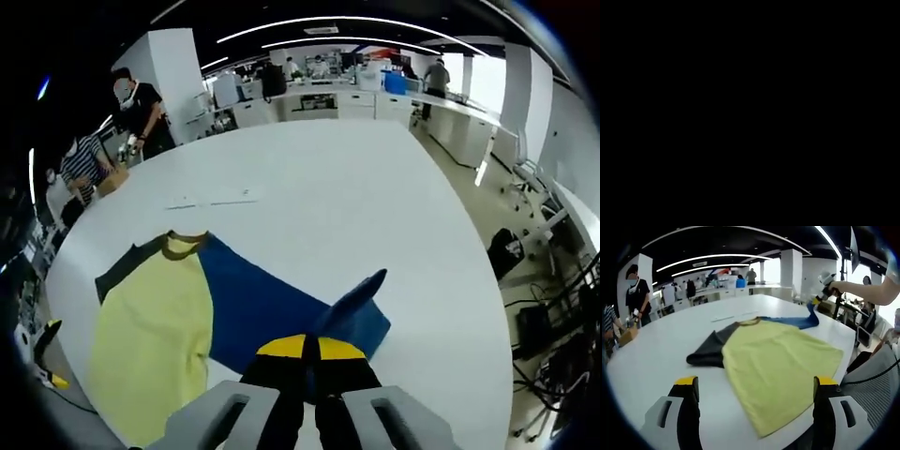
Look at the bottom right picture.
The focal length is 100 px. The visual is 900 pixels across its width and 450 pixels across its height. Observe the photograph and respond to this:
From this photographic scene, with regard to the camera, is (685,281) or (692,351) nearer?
(692,351)

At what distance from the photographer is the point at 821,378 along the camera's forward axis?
3.28 inches

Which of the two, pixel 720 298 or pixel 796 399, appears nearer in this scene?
pixel 796 399

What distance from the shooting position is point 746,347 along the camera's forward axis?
0.304 metres

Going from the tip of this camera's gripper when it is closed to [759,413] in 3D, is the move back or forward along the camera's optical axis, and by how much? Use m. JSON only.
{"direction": "forward", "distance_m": 0.020}

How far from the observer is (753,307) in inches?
27.25

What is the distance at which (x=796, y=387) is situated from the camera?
0.189 metres

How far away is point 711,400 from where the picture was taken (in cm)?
16.4

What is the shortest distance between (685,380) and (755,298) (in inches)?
40.37

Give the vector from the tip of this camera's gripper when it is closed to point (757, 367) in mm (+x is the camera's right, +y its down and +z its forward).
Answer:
(9, 27, 118)

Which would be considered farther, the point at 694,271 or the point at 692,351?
the point at 694,271

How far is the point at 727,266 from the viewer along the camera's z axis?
5.077 m

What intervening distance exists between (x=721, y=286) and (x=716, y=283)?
0.397 metres

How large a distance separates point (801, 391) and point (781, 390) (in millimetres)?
46

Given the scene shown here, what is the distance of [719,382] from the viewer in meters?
0.205

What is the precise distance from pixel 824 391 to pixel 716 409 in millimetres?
191

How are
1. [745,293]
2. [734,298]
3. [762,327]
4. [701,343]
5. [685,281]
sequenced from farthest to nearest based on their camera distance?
[685,281]
[745,293]
[734,298]
[762,327]
[701,343]

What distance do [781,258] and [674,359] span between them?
4.888 meters

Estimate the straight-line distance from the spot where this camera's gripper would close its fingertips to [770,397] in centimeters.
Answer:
9.4

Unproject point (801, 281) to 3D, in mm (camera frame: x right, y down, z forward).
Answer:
(2055, -2464, 3599)

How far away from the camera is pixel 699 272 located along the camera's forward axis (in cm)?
440.8

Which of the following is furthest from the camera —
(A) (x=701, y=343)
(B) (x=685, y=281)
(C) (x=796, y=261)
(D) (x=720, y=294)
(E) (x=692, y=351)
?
(B) (x=685, y=281)

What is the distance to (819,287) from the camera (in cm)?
320.1

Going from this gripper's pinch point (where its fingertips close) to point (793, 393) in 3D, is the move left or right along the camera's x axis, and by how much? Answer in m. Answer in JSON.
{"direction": "right", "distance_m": 0.085}

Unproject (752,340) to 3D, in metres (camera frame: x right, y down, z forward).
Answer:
(-0.009, 0.016, 0.336)

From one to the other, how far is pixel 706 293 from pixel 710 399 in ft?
8.327

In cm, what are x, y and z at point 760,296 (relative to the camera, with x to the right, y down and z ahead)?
(6.2, -46.6, 108.7)
